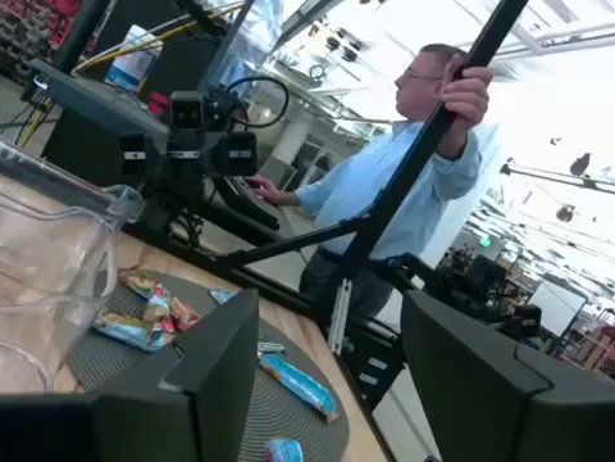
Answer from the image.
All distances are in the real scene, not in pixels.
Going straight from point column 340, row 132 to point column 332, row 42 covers 87 centimetres.
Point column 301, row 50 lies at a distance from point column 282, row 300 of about 385 centimetres.
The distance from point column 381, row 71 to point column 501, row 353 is 441 centimetres.
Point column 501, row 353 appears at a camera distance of 7 centimetres.
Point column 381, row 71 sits 413 centimetres from the camera.
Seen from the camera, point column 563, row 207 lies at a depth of 383 centimetres.
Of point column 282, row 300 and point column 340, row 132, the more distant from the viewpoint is point column 340, row 132.
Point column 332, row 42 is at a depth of 401 centimetres.
